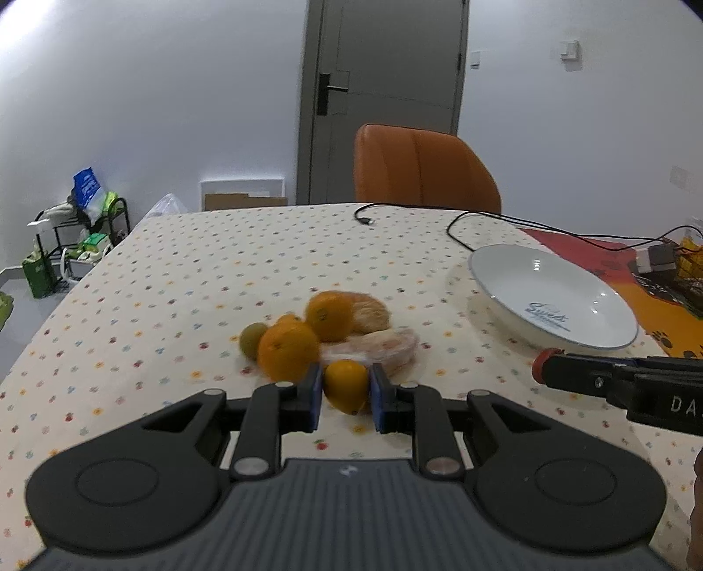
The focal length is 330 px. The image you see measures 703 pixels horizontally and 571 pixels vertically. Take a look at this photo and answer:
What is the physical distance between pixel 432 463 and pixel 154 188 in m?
1.931

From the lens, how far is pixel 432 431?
2.95 inches

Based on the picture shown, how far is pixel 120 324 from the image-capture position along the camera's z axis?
0.813ft

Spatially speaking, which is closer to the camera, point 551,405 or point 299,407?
point 299,407

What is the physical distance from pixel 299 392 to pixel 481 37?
1943 millimetres

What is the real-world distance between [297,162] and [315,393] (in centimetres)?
170.2

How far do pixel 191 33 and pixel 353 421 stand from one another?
1889 millimetres

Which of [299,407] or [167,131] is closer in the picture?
[299,407]

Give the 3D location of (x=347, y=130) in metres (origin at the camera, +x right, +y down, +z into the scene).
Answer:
(-0.006, -0.870, 1.587)

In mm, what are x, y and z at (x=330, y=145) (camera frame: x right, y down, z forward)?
(-95, -789, 1615)

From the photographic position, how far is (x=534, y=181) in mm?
1138

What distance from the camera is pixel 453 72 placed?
1.481m

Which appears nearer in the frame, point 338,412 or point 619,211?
point 338,412

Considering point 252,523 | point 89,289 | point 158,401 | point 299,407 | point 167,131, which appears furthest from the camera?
point 167,131

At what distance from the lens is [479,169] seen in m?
0.801

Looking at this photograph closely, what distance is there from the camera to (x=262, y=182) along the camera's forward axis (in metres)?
1.633

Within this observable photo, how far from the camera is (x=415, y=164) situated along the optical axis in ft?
2.487

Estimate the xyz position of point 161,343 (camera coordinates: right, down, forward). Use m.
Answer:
(-0.153, 0.041, 0.236)

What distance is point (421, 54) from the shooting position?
55.51 inches

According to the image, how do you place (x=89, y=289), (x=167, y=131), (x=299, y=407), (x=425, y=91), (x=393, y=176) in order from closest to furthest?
(x=299, y=407) → (x=89, y=289) → (x=393, y=176) → (x=167, y=131) → (x=425, y=91)

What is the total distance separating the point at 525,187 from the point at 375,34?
1.105 m

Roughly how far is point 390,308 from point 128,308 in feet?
0.848

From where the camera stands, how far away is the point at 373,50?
1.371 metres
